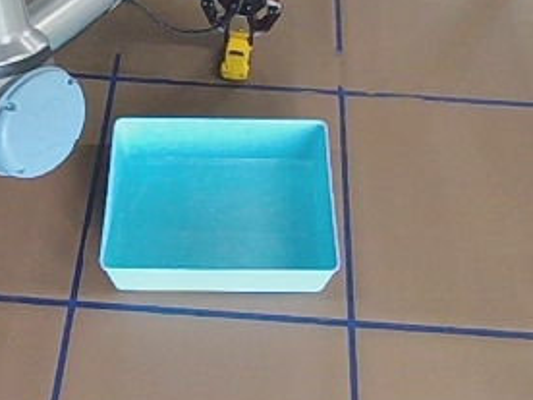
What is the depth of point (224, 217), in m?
1.09
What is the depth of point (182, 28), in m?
1.32
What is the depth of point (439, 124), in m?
1.20
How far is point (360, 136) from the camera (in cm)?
118.6
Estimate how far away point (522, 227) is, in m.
1.09
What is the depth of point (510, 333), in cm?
100.1
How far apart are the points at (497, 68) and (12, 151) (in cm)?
91.6
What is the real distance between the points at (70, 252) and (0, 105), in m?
0.44
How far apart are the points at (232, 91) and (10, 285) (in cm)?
47.9
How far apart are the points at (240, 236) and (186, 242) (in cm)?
8.2
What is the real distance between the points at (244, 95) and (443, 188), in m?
0.36
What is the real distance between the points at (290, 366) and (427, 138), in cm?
44.8
